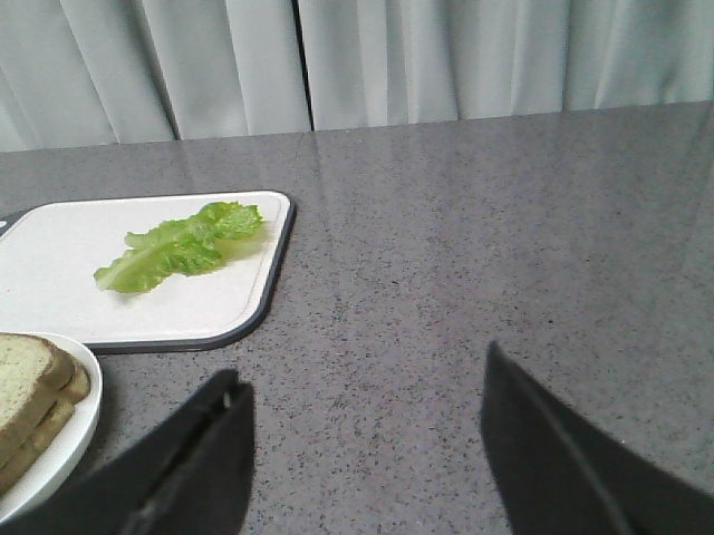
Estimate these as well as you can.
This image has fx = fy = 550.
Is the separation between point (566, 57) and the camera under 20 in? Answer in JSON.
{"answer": false}

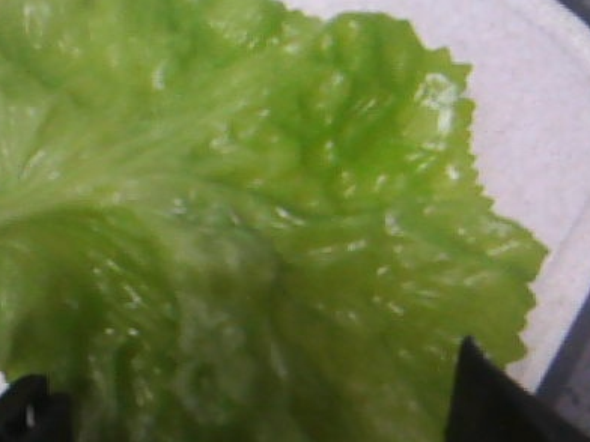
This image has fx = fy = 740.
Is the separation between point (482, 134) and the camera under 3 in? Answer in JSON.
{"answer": false}

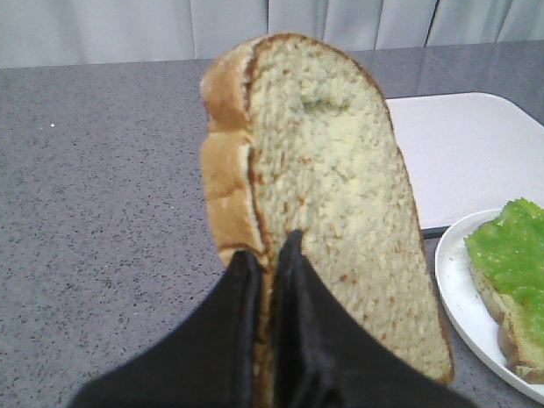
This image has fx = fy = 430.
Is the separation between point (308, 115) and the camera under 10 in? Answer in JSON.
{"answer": true}

